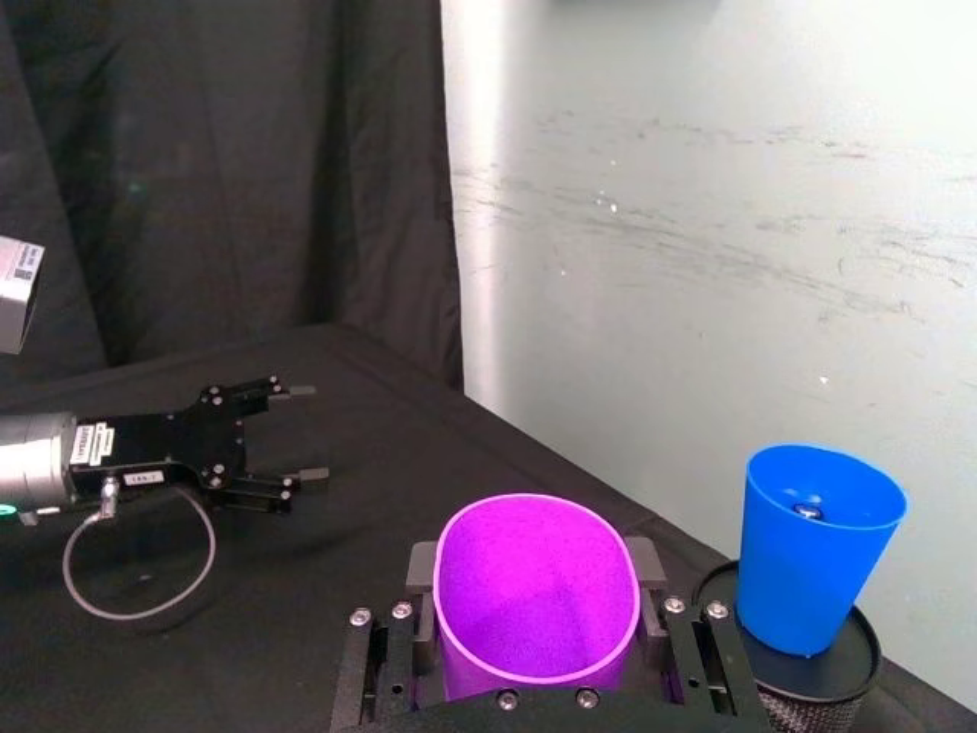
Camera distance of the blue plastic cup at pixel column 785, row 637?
approximately 27 cm

